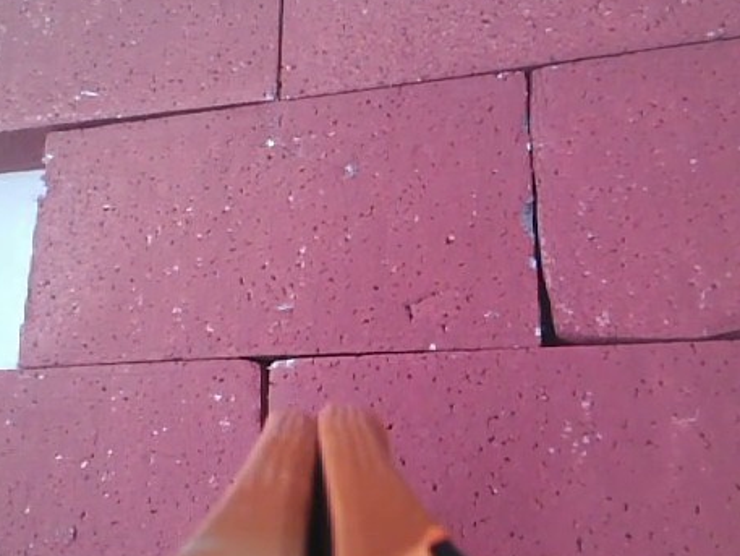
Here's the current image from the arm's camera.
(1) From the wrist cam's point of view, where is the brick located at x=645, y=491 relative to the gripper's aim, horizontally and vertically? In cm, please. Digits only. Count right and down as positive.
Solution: +11.4, +10.3
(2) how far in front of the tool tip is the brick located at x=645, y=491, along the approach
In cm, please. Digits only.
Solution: 13.1
